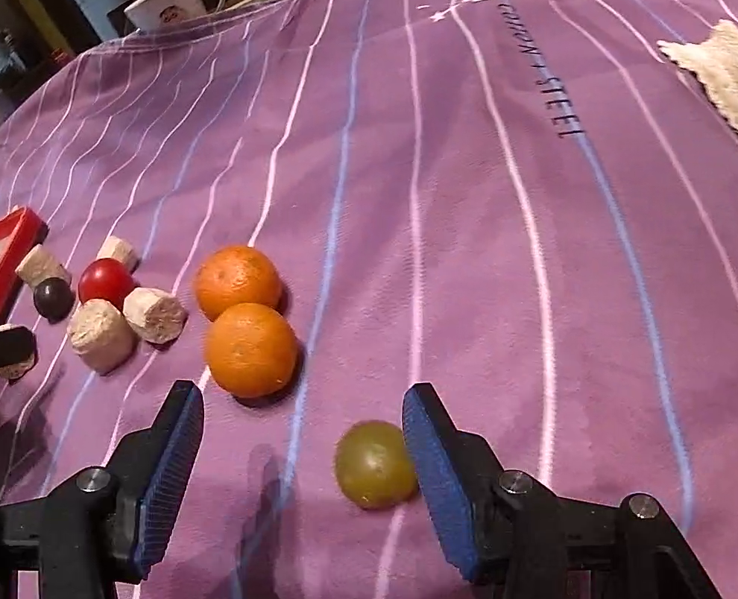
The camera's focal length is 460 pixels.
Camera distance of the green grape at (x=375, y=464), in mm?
about 123mm

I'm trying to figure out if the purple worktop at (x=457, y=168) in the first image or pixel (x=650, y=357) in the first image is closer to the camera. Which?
pixel (x=650, y=357) in the first image

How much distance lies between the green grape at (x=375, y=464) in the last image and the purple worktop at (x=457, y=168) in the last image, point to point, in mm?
about 141mm

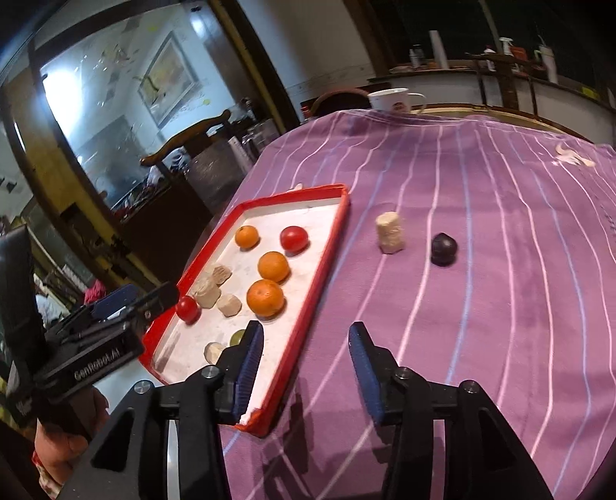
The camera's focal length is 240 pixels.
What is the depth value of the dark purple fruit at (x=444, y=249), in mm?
about 182mm

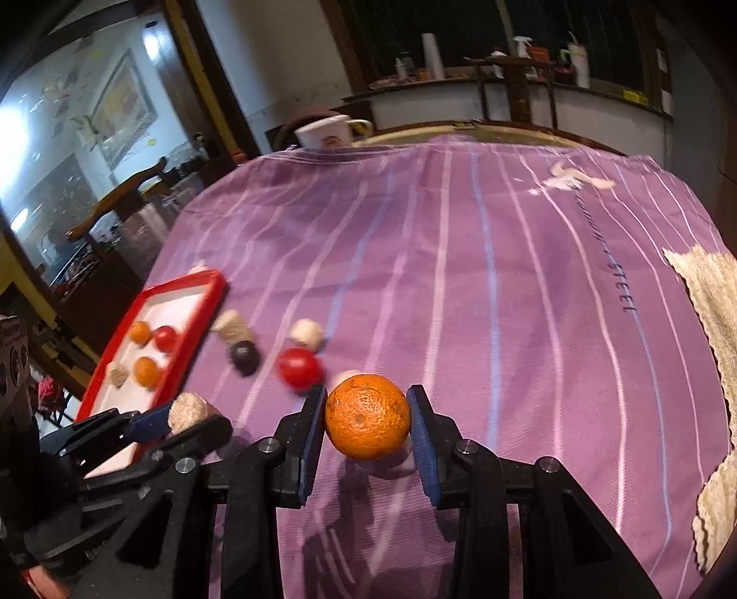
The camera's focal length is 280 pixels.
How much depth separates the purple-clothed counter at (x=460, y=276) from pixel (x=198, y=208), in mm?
about 232mm

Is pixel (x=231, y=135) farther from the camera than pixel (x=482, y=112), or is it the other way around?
pixel (x=231, y=135)

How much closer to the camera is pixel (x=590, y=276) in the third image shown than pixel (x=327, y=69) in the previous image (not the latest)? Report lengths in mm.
1128mm

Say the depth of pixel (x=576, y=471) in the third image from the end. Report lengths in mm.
about 118mm

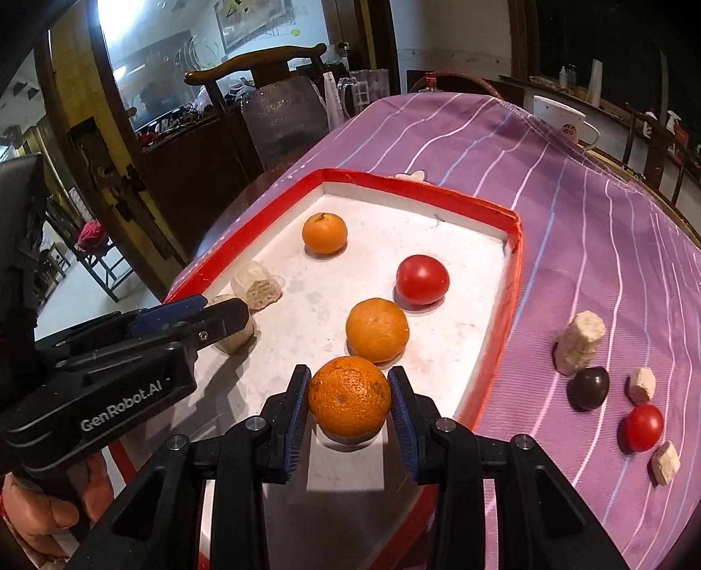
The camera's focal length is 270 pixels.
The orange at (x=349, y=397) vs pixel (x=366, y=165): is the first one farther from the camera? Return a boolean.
false

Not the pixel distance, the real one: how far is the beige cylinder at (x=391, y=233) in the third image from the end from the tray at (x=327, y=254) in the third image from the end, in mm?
about 64mm

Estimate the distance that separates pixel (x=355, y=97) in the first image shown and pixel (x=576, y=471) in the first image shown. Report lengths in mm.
about 252mm

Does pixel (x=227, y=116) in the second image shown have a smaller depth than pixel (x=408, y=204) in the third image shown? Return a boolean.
false

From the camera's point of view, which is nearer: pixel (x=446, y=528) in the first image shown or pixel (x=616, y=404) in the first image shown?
pixel (x=446, y=528) in the first image shown

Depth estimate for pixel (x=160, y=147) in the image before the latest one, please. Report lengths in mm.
about 1019mm

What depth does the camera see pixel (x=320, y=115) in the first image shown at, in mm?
about 277mm

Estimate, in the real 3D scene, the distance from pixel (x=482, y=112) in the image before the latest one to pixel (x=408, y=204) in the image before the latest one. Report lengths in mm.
about 1202mm

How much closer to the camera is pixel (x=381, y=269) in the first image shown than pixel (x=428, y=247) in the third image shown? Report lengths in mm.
66mm

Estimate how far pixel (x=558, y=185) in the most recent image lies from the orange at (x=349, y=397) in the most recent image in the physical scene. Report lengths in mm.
about 361mm

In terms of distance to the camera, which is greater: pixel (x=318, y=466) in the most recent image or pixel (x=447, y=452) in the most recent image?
pixel (x=318, y=466) in the most recent image

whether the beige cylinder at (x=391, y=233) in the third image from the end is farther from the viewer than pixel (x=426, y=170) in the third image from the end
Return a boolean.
false

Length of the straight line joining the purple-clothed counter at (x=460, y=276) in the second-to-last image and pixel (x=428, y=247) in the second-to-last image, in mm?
about 50mm

